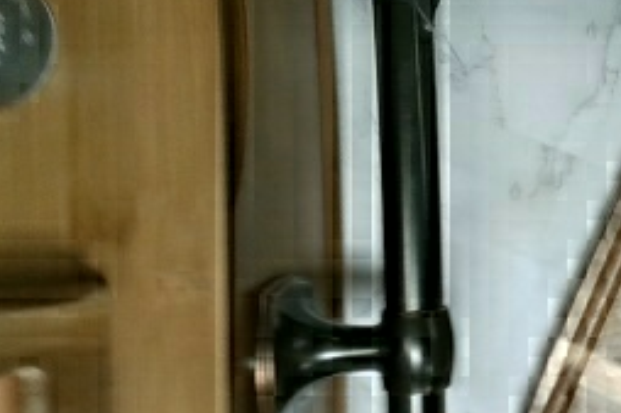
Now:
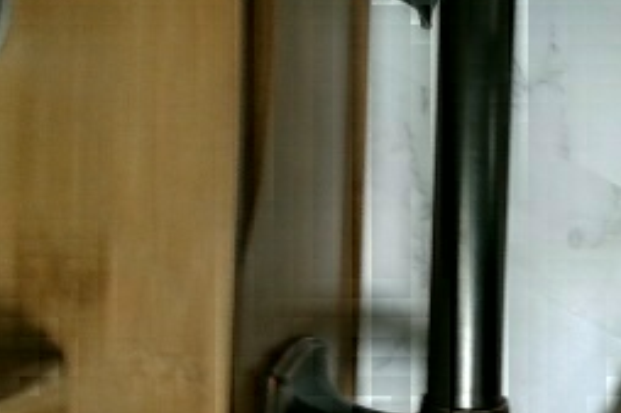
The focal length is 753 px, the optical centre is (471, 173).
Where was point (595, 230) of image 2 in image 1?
[529, 183]
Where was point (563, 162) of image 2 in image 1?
[499, 129]
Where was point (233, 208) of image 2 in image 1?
[219, 166]
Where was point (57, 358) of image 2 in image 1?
[101, 282]
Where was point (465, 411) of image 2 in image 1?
[412, 312]
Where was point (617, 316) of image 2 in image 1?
[553, 251]
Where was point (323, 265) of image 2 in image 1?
[306, 223]
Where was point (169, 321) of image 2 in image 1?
[181, 250]
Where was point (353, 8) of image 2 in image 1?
[316, 12]
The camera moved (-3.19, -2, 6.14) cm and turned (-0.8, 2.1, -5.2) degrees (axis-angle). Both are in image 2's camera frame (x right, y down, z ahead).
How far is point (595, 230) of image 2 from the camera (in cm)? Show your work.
Same point in image 1: (529, 183)
Lens distortion: small
Without the rotation = (529, 183) rotated by (0.8, -2.1, 5.2) degrees = (501, 176)
Disparity in x = 501 - 595 = -94 px
Pixels from centre = 501 - 471 = 30 px
Depth = (focal length · move right - pixels from centre · move ahead) / disparity = (753 · (-3.19) - 30 · 6.14) / (-94) = (-2402.07 - 184.2) / (-94) = -2586.27 / (-94) = 27.5 cm
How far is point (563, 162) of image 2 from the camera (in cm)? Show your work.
Same point in image 1: (499, 129)
Lens distortion: small
Without the rotation = (499, 129) rotated by (0.8, -2.1, 5.2) degrees = (476, 120)
Disparity in x = 476 - 563 = -87 px
Pixels from centre = 476 - 471 = 5 px
Depth = (focal length · move right - pixels from centre · move ahead) / disparity = (753 · (-3.19) - 5 · 6.14) / (-87) = (-2402.07 - 30.7) / (-87) = -2432.77 / (-87) = 28.0 cm
